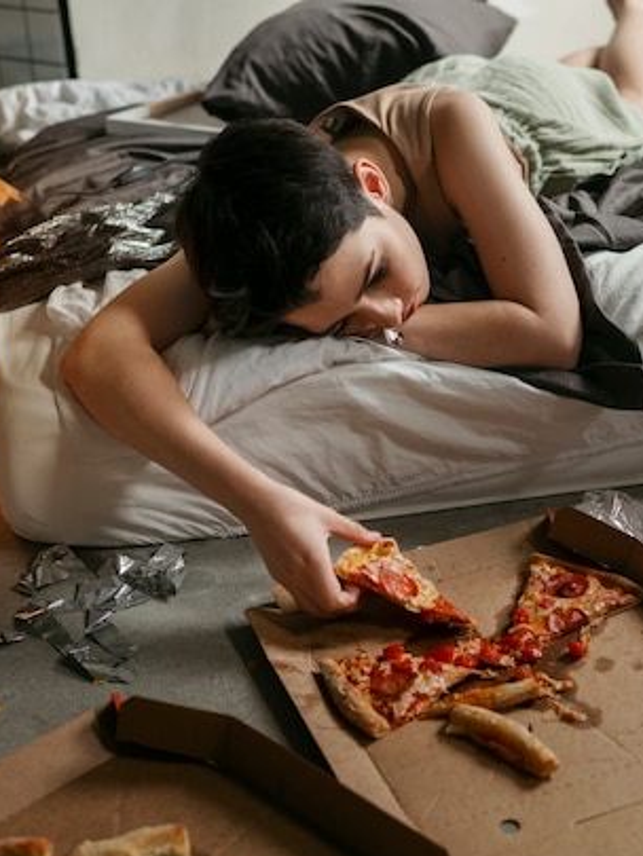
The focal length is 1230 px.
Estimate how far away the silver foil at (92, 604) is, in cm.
155.0
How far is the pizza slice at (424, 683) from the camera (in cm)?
133.1
